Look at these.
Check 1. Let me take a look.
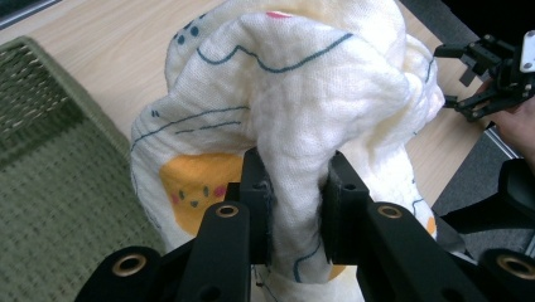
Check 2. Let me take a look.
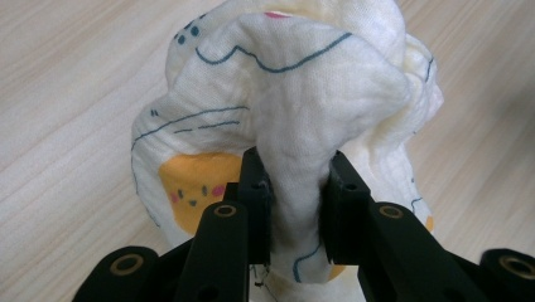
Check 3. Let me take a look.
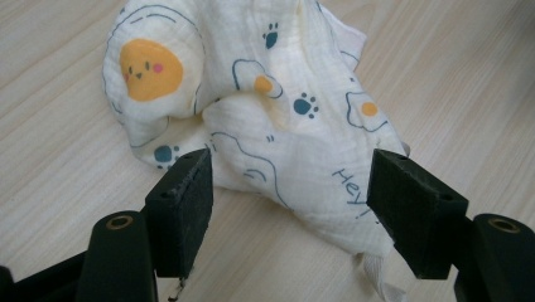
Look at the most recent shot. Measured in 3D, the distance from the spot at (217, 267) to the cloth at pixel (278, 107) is 10 cm.
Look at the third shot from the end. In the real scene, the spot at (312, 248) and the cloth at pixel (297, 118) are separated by 4 cm, point to point.
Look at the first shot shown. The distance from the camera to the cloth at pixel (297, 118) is 8 cm.
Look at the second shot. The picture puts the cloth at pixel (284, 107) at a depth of 8 cm.
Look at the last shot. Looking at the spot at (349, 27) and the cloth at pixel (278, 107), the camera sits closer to the cloth at pixel (278, 107).
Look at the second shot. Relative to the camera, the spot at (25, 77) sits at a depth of 17 cm.
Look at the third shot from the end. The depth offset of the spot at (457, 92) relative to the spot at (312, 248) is 41 cm.
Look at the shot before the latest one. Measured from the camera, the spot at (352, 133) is 9 cm away.
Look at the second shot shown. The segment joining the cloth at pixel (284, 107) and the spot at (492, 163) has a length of 26 cm.
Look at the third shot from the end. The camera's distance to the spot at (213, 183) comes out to 11 cm.
